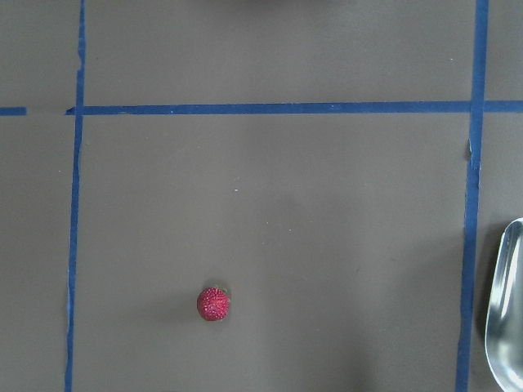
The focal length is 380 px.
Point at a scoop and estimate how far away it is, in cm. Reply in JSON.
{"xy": [503, 331], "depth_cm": 30.2}
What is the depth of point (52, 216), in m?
0.429
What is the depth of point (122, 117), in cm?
40.9
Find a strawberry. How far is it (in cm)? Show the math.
Position in the image: (213, 302)
Edges: (213, 287), (213, 320)
Span in pixels = 320 − 287 = 33 px
Physical span ≈ 3.0 cm
Depth = focal length × physical span / span in pixels = 380 × 3.0 / 33 = 34.5 cm
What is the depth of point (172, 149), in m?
0.395
